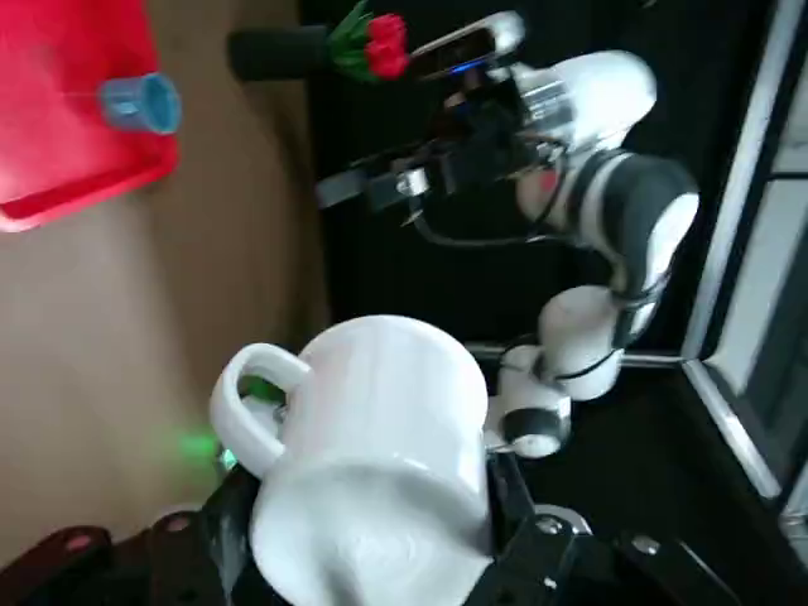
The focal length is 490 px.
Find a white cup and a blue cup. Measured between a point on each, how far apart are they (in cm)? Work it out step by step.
White cup: at (371, 508), depth: about 13.0 cm
Blue cup: at (142, 104), depth: about 63.0 cm
Difference in the image plane: about 46.2 cm
Depth difference = 63.0 - 13.0 = 50.0 cm
Straight-line distance = sqrt(difference in the image plane^2 + depth difference^2) = sqrt(46.2^2 + 50.0^2) = 68.1 cm
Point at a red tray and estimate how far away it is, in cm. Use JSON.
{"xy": [66, 160], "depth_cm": 59.0}
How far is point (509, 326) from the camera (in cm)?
160.5
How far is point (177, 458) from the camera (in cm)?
83.4
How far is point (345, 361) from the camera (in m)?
0.160
